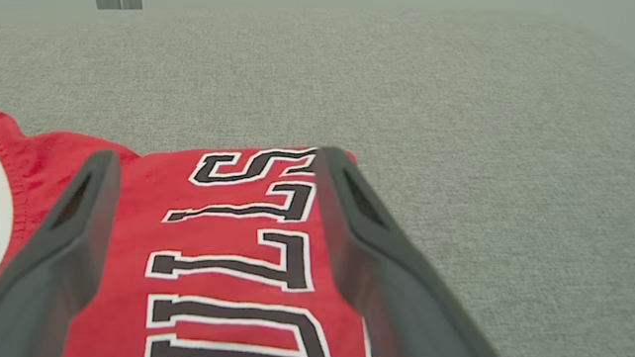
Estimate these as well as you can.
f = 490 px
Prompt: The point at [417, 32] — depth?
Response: 44.0 centimetres

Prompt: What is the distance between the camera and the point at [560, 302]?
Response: 24.1 centimetres

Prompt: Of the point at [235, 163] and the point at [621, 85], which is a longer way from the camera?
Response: The point at [621, 85]

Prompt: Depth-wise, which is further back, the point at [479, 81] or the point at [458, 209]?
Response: The point at [479, 81]

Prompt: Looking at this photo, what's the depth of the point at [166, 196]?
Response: 21.9 centimetres

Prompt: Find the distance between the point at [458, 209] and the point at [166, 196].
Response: 14.7 centimetres

